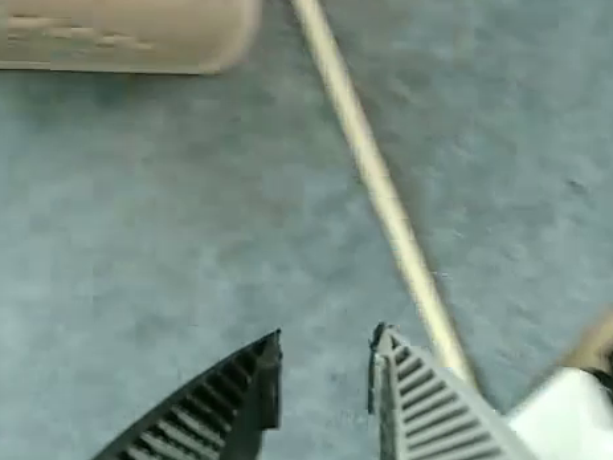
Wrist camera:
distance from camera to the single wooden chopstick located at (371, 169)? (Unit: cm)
20.2 cm
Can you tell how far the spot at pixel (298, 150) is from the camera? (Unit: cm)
20.9 cm
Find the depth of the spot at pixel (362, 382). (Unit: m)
0.217 m
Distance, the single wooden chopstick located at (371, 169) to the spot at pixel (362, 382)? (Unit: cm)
7.8 cm
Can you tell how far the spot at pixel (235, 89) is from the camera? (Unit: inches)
8.4 in
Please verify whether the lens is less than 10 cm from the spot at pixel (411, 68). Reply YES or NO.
NO
